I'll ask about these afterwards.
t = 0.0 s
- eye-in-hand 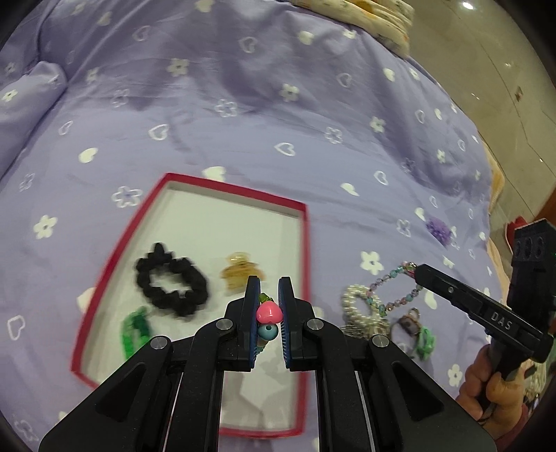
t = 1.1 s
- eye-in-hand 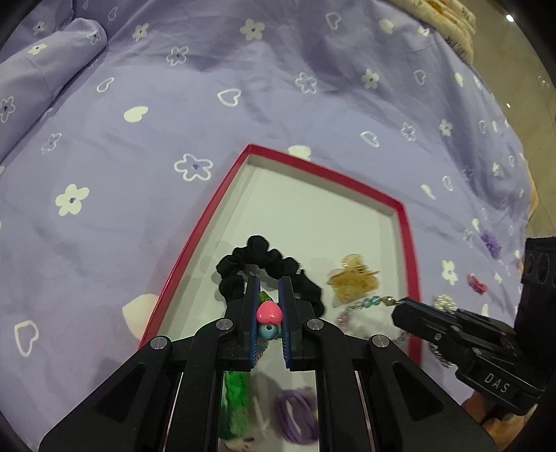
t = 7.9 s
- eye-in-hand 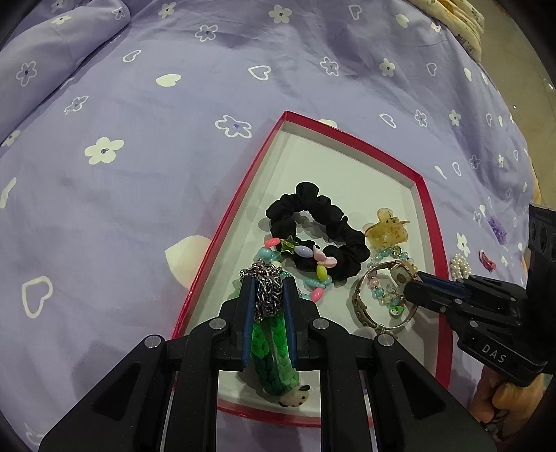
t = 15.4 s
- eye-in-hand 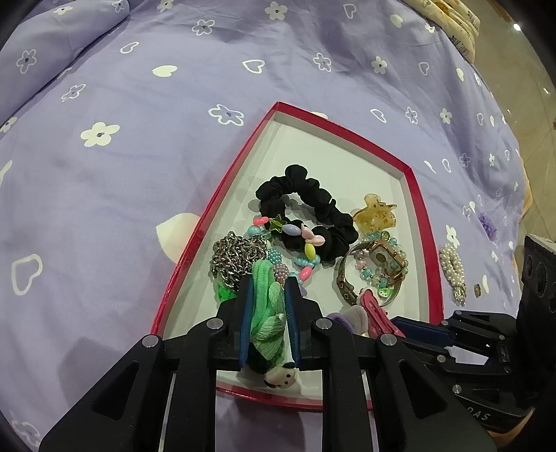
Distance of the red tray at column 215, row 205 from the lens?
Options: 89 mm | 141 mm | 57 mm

141 mm

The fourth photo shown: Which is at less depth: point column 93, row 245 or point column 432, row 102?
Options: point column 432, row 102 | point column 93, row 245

point column 93, row 245

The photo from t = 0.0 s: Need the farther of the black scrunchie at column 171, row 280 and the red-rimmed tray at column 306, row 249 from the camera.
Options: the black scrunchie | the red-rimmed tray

the red-rimmed tray

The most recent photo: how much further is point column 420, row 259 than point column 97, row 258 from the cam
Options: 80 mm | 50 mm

80 mm

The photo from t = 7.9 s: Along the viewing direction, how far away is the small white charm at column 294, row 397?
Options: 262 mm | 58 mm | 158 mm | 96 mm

96 mm

